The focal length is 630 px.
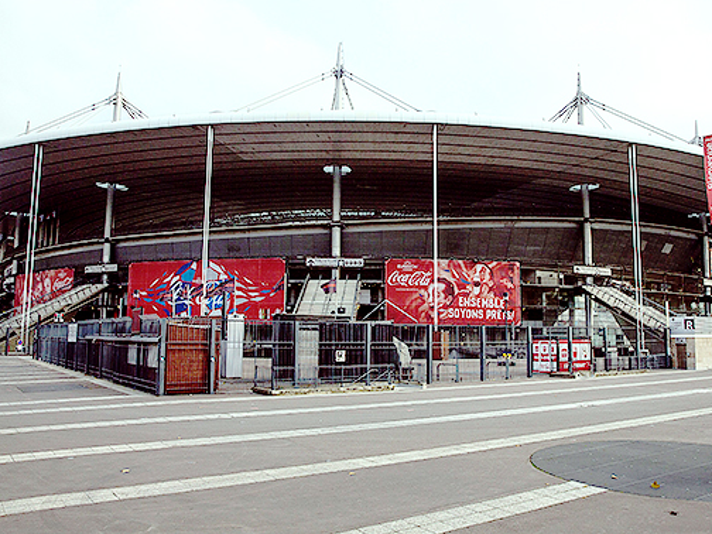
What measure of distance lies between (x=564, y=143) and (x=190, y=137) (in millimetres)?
24791

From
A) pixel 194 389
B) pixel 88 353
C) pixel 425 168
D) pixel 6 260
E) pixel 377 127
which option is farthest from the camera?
pixel 6 260

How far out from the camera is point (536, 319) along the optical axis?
2122 inches

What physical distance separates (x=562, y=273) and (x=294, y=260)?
2222 centimetres

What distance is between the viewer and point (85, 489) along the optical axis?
7.23 m

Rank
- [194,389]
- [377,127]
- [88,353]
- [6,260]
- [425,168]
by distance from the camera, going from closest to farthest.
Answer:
[194,389] < [88,353] < [377,127] < [425,168] < [6,260]

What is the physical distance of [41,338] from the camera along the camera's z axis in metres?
36.3

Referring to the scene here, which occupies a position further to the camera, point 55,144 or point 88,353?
point 55,144

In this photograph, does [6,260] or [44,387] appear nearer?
[44,387]

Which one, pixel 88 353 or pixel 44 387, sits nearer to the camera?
pixel 44 387

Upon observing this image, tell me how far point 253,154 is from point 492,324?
2176 centimetres

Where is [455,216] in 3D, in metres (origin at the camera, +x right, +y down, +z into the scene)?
(8.71, -4.39, 54.91)

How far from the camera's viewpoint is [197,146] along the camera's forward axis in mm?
43381

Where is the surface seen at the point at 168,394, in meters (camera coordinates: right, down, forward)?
(-5.16, 3.53, 17.85)

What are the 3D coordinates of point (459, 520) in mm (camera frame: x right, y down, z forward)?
(985, 2399, 5980)

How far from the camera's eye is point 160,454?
9365mm

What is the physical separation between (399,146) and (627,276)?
27.6 metres

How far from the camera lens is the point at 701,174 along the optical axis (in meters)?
47.1

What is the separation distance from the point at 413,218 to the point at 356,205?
10.8 meters

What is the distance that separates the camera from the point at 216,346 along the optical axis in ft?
61.6

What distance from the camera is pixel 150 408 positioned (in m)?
14.8

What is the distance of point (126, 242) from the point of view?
5684 cm

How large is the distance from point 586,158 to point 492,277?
11.2m
